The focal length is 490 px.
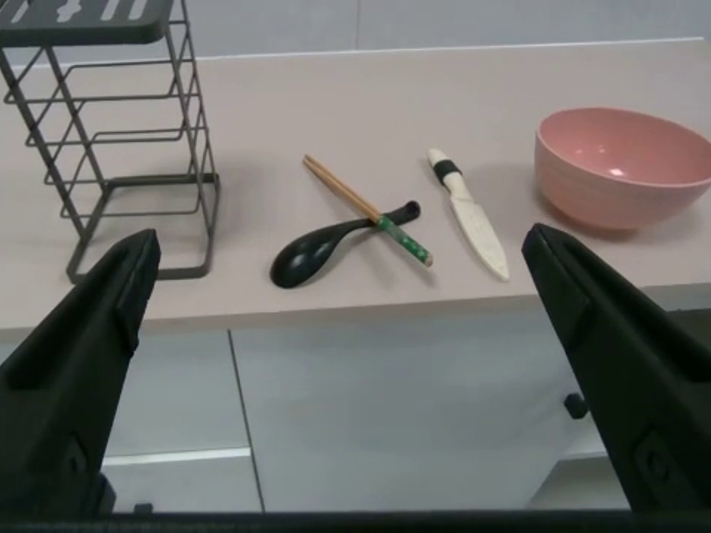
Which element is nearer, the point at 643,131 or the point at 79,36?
the point at 79,36

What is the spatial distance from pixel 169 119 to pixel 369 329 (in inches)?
16.17

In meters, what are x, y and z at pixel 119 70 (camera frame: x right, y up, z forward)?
(-0.377, 0.313, 0.744)

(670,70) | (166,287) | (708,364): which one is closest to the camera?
(708,364)

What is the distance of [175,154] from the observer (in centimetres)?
54.8

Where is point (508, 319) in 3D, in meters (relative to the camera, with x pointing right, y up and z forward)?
(0.129, -0.045, 0.430)

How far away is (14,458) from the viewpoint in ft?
0.20

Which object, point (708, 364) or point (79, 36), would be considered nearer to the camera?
point (708, 364)

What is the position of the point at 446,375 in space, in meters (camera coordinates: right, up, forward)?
(0.085, -0.105, 0.479)

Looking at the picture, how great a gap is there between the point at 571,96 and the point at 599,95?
43 mm

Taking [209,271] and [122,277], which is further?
[209,271]

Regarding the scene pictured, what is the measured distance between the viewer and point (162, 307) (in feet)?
1.21

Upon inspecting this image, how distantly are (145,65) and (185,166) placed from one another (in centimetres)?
34.5

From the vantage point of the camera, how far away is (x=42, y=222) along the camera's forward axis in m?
0.45

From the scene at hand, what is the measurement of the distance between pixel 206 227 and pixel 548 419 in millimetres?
431

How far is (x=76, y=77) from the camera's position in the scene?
0.72m

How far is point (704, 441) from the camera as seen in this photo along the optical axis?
2.95 inches

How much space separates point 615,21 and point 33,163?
36.65 inches

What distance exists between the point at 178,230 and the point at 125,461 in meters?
0.27

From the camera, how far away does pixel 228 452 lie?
20.70 inches

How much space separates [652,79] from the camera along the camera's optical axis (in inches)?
30.64

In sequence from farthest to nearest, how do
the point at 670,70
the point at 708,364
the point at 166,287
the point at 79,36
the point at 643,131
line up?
the point at 670,70
the point at 643,131
the point at 166,287
the point at 79,36
the point at 708,364

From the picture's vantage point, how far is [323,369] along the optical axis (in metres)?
0.44
